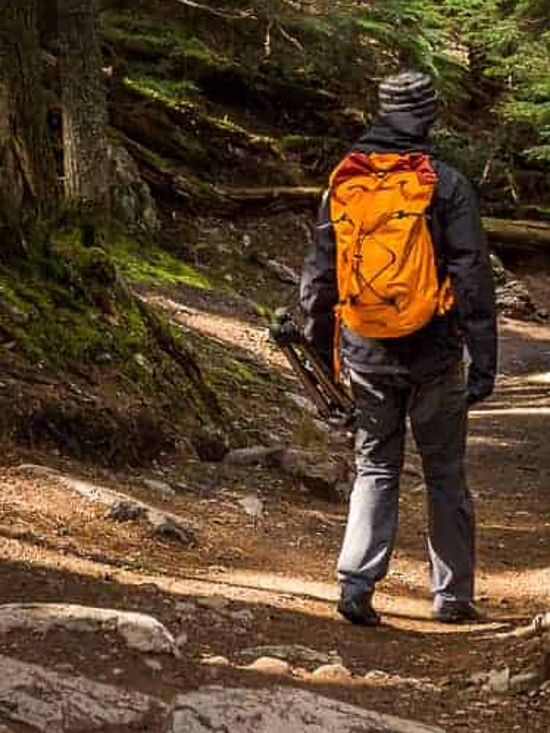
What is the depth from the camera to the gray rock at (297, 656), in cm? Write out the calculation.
Edges: (245, 649), (342, 664)
True span parallel to the image plane ~ 37.2 cm
Apparent span = sqrt((342 - 245)**2 + (664 - 649)**2) = 98 px
Focal length ~ 1400 px
Distance from the camera = focal length * true span / apparent span = 1400 * 37.2 / 98 = 531.4 cm
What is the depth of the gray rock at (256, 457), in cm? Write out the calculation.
Edges: (223, 458), (282, 454)
True span parallel to the image plane ~ 38.8 cm
Apparent span = sqrt((282 - 223)**2 + (458 - 454)**2) = 59 px
Distance from the camera = focal length * true span / apparent span = 1400 * 38.8 / 59 = 920.7 cm
